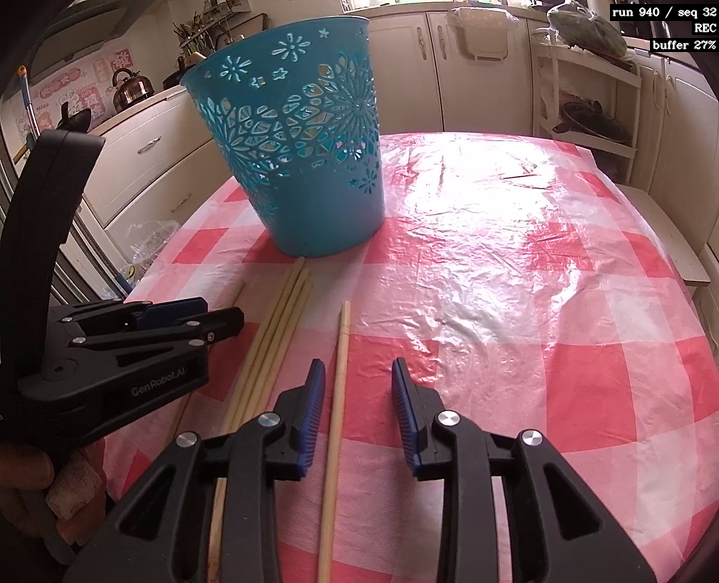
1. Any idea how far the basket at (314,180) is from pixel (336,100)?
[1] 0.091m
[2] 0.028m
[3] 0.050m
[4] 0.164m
3
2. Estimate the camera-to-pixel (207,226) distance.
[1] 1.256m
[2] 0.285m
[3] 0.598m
2
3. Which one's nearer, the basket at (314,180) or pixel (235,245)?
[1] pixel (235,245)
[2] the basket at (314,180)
2
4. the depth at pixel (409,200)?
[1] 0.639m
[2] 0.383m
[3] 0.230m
3
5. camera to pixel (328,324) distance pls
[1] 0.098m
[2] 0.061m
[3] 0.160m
3
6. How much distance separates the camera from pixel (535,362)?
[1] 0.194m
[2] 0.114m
2
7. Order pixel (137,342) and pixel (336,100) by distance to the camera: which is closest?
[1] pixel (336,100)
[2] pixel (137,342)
2
